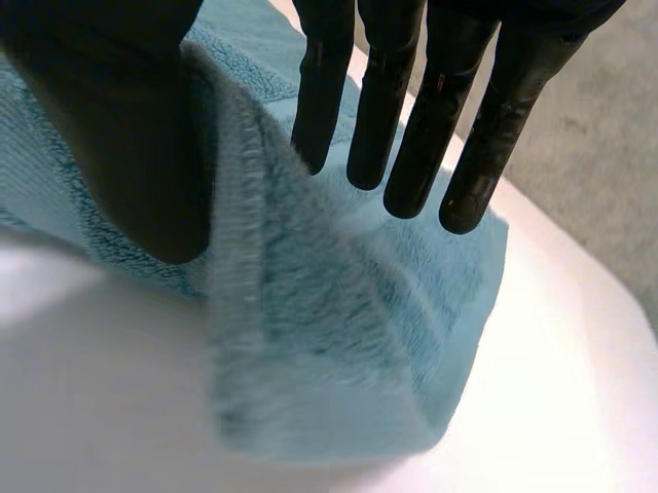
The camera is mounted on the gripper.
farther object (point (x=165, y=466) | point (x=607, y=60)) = point (x=607, y=60)
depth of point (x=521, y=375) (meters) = 0.226
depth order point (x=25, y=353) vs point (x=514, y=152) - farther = point (x=514, y=152)
